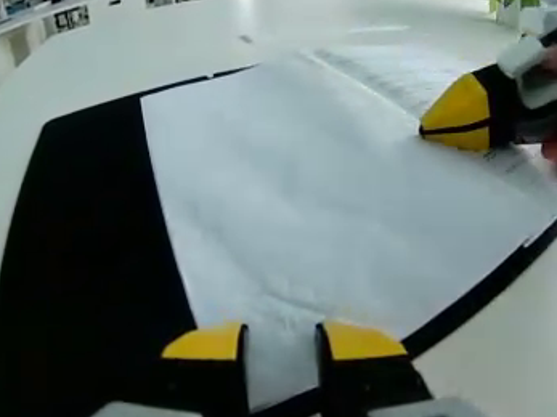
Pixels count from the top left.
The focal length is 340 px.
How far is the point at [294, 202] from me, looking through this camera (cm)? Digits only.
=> 18
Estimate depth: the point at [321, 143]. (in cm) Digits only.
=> 22
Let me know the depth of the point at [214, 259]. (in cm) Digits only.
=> 16
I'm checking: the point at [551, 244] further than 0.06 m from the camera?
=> yes
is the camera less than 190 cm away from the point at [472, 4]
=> yes
